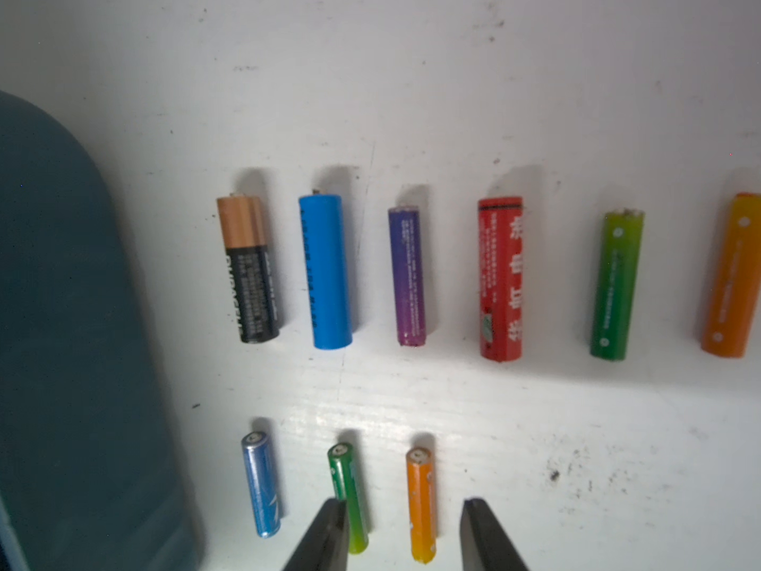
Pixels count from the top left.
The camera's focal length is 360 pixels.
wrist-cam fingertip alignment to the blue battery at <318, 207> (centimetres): left by 2.5 and up by 6.6
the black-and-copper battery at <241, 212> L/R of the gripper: left
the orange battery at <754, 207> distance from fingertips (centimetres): 12.4
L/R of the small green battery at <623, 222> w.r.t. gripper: right
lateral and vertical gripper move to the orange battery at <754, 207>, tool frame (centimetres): right by 9.6 and up by 6.9
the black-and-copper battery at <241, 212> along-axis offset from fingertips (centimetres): 5.8
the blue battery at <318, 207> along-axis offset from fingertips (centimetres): 5.3
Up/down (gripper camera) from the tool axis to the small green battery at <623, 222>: up
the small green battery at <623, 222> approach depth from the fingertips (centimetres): 4.1
